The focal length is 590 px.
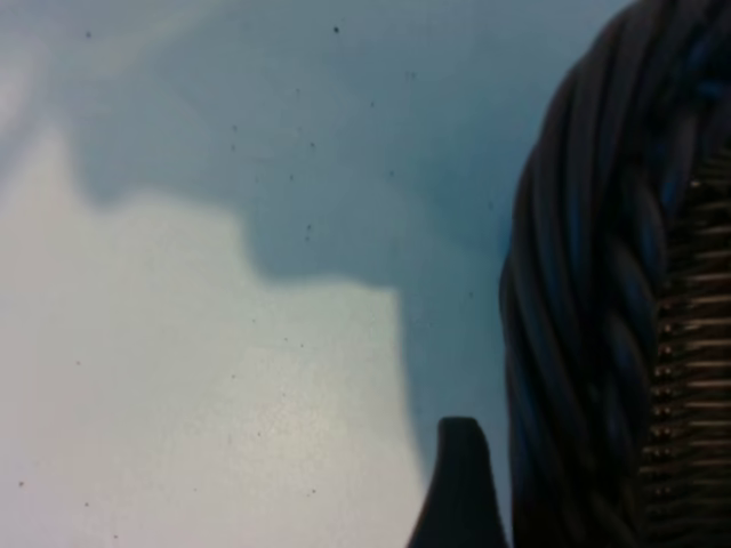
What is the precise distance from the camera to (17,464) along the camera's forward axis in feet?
0.533

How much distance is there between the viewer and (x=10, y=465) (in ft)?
0.532

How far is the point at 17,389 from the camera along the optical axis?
0.527 feet

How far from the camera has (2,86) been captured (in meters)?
0.153
